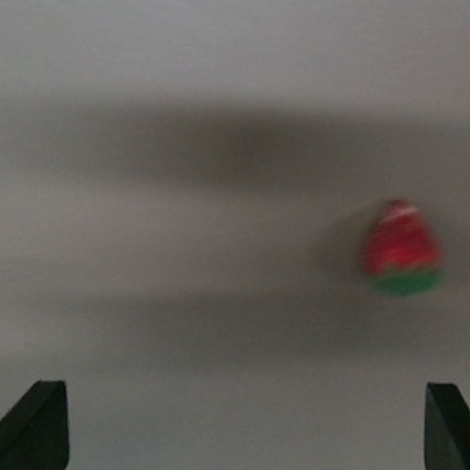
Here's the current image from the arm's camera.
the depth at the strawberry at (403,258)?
237 mm
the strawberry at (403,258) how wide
31 mm
